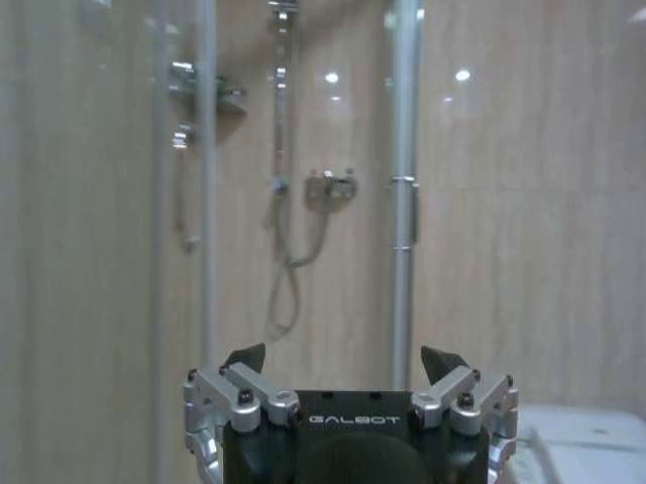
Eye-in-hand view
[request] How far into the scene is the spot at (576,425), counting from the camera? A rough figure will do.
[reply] 104cm
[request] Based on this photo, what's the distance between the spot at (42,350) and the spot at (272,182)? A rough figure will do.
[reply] 82cm
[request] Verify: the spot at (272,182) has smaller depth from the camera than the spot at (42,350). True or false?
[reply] False
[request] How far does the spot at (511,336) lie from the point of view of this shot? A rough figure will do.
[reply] 124cm
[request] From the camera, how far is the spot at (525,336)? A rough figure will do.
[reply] 124cm
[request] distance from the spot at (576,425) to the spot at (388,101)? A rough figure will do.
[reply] 102cm
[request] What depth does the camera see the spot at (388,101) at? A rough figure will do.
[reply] 121cm
